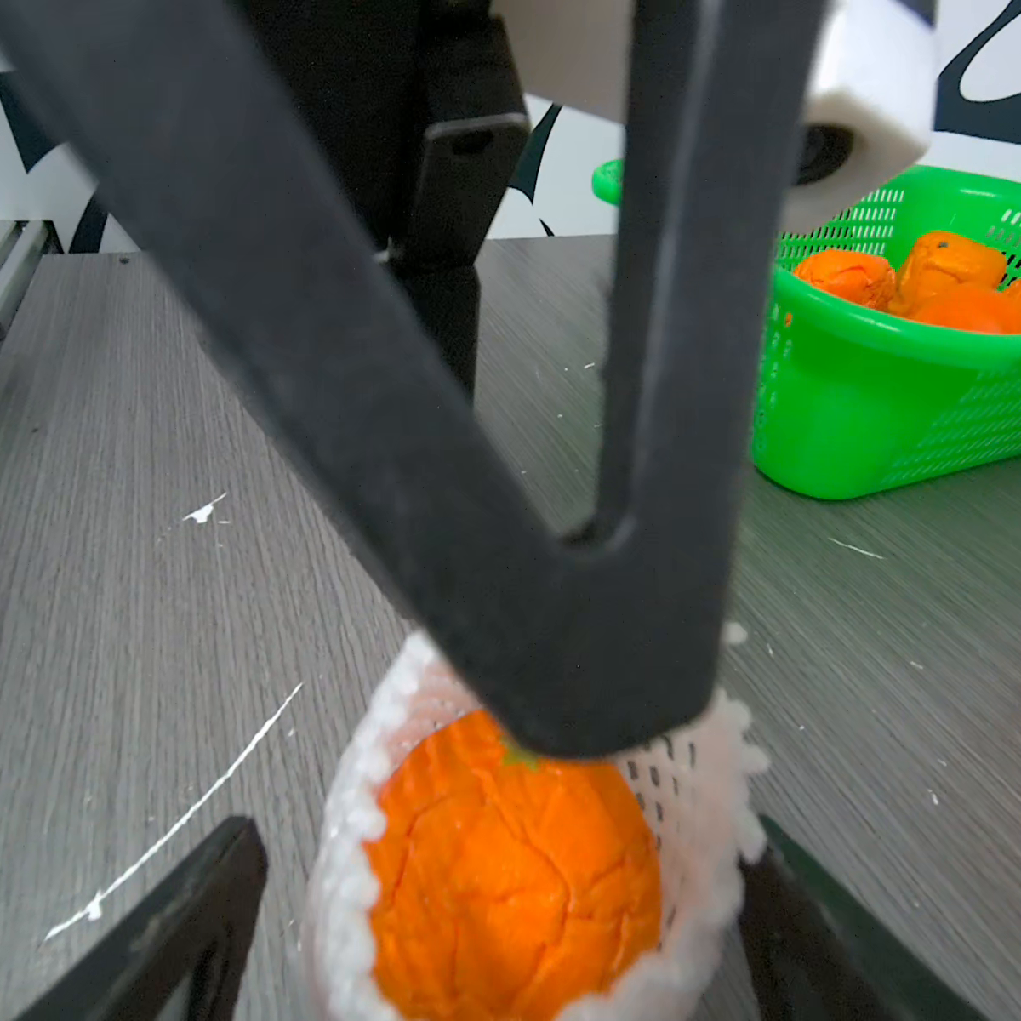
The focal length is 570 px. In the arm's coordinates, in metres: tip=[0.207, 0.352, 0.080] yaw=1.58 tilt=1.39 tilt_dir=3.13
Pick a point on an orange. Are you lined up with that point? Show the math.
Orange: at (516, 866)
Where the gripper would land, going straight down: (509, 841)
Error right in the image: about 0.001 m
Error up in the image: about -0.005 m
Image right, in the arm's axes = (cos(yaw), sin(yaw)) = (cos(1.58), sin(1.58)) = (-0.009, 1.000)
Image up, in the arm's axes = (-sin(yaw), cos(yaw)) = (-1.000, -0.009)
Move = error right * image right + error up * image up = 0.001 * (-0.009, 1.000) + (-0.005) * (-1.000, -0.009) = (0.005, 0.001) m
Target = tip + move = (0.207, 0.352) + (0.005, 0.001) = (0.212, 0.353) m
Length of the move = sqrt(0.005^2 + 0.001^2) = 0.005 m
Lined up (within 0.02 m)? 0.005 < 0.02, so yes
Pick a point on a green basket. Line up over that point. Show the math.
Green basket: at (890, 402)
Where the gripper would land, going straight down: (509, 841)
Error right in the image: about 0.155 m
Error up in the image: about 0.165 m
Image right, in the arm's axes = (cos(yaw), sin(yaw)) = (cos(1.58), sin(1.58)) = (-0.009, 1.000)
Image up, in the arm's axes = (-sin(yaw), cos(yaw)) = (-1.000, -0.009)
Move = error right * image right + error up * image up = 0.155 * (-0.009, 1.000) + 0.165 * (-1.000, -0.009) = (-0.166, 0.154) m
Target = tip + move = (0.207, 0.352) + (-0.166, 0.154) = (0.041, 0.506) m
Length of the move = sqrt((-0.166)^2 + 0.154^2) = 0.226 m
Lined up to begin with (within 0.02 m)? 0.226 >= 0.02, so no
